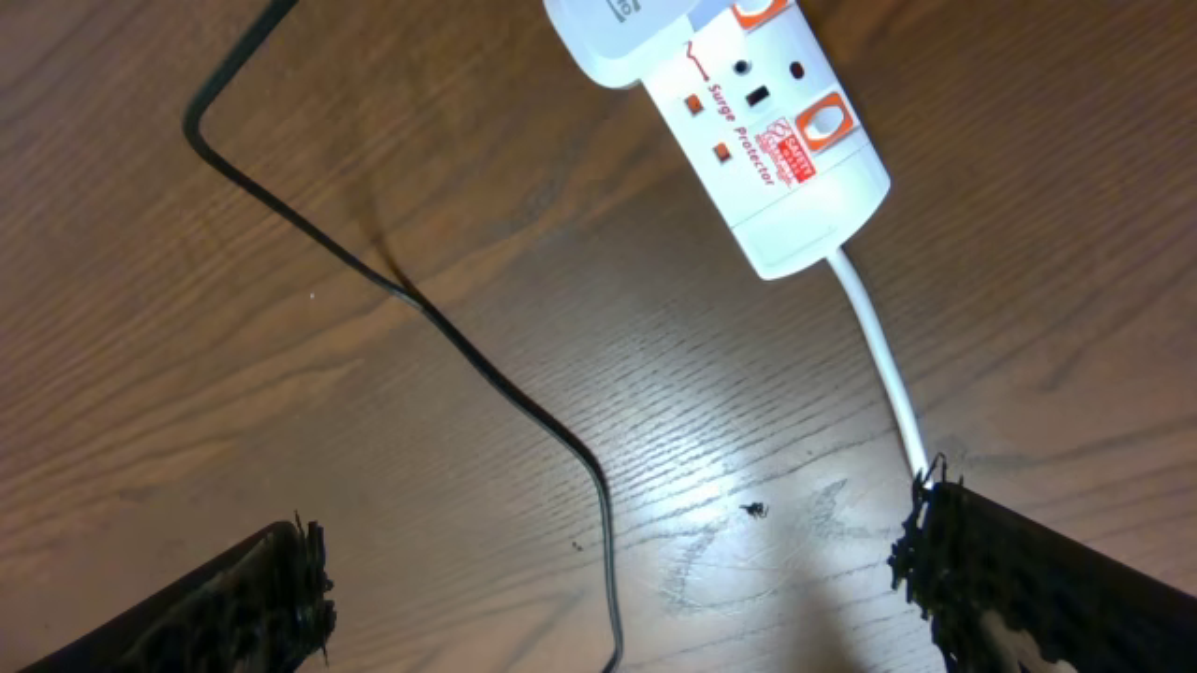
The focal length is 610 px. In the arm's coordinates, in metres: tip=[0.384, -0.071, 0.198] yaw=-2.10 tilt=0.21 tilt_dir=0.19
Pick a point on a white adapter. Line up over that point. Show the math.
White adapter: at (730, 64)
Going straight down, the gripper lands at: (656, 292)
Gap right in the picture ≈ 0.027 m
Gap up in the picture ≈ 0.098 m
Picture right, in the arm's axes = (cos(yaw), sin(yaw)) = (cos(-2.10), sin(-2.10)) = (-0.505, -0.863)
Picture up, in the arm's axes = (-sin(yaw), cos(yaw)) = (0.863, -0.505)
Move = gap right * picture right + gap up * picture up = 0.027 * (-0.505, -0.863) + 0.098 * (0.863, -0.505) = (0.071, -0.073) m
New position = tip + move = (0.384, -0.071) + (0.071, -0.073) = (0.455, -0.144) m
Length of the move = sqrt(0.071^2 + (-0.073)^2) = 0.102 m
Lined up already (within 0.02 m)? 0.102 >= 0.02, so no
